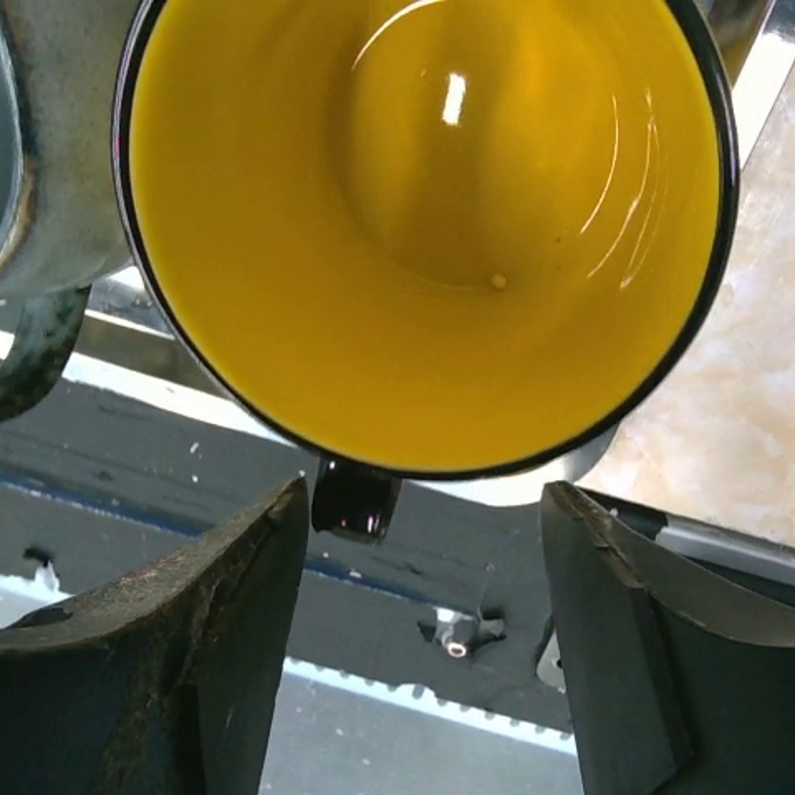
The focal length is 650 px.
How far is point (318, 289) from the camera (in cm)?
12.7
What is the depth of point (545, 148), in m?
0.14
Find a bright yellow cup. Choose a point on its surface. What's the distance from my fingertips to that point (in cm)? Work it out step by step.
Where the fingertips would meet: pixel (424, 491), depth ≈ 14.9 cm
Bright yellow cup: pixel (431, 224), depth ≈ 14.7 cm
Forward = object depth - fingertip depth = 14.7 - 14.9 = -0.2 cm
Right of the fingertips ≈ 0.2 cm
Down from the fingertips ≈ -6.1 cm
Straight-line distance = √(forward² + right² + down²) = √((-0.2)² + 0.2² + (-6.1)²) = 6.1 cm
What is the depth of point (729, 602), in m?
0.08
